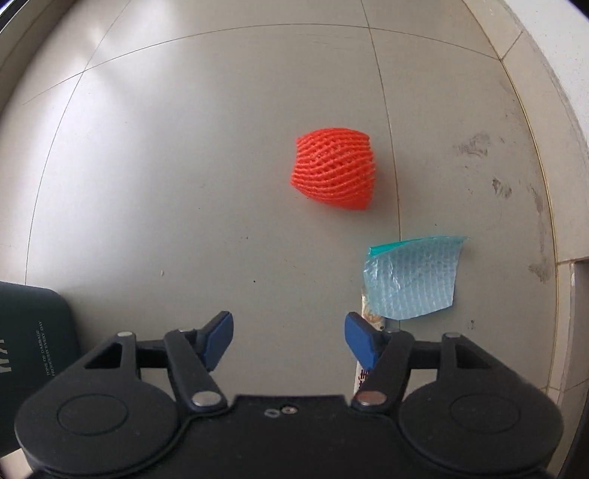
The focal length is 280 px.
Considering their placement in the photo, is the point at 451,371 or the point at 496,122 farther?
the point at 496,122

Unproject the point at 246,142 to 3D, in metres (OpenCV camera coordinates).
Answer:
(-0.055, -0.112, 0.298)

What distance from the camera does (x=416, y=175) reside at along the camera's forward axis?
28.2 centimetres

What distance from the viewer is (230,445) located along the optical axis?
41 mm

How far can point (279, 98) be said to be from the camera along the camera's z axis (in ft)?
0.997

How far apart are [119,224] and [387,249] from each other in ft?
1.041

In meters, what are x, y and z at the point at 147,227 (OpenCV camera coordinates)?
(-0.174, -0.016, 0.291)

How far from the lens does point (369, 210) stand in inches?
10.97

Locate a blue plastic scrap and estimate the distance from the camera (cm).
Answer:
(412, 283), 25.7 cm

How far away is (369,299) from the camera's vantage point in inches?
10.24

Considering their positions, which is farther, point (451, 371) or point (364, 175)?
point (364, 175)

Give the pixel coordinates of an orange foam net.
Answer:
[334, 168]

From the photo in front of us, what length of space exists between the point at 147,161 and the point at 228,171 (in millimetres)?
116

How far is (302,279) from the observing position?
0.273 m

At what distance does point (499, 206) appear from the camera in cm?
26.9

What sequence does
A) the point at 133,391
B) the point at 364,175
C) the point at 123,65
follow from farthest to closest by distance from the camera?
the point at 123,65 > the point at 364,175 > the point at 133,391

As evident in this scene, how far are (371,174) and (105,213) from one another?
324 millimetres

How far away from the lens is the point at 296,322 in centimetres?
26.7

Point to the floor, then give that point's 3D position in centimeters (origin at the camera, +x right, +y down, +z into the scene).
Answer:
(165,166), at (-15.7, -9.1, 29.9)

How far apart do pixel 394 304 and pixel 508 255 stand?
0.171 metres
